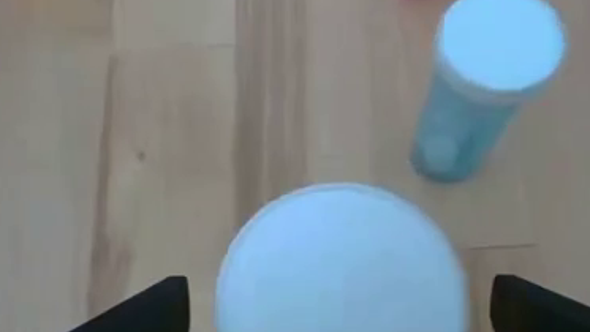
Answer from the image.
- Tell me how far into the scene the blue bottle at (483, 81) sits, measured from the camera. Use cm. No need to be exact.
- Approx. 11 centimetres
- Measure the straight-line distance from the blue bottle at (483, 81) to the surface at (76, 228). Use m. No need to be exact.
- Approx. 0.13 metres
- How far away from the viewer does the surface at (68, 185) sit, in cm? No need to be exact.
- Approx. 17 centimetres
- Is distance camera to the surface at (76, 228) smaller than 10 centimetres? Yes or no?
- No
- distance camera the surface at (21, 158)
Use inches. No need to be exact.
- Approx. 7 inches
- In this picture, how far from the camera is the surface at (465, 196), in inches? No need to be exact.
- Approx. 6 inches
